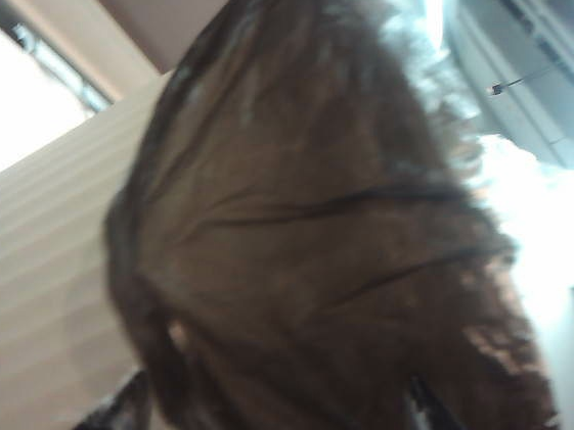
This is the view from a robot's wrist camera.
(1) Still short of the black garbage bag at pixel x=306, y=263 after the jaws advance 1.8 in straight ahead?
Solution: no
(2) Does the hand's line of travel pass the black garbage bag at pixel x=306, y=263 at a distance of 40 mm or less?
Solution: yes
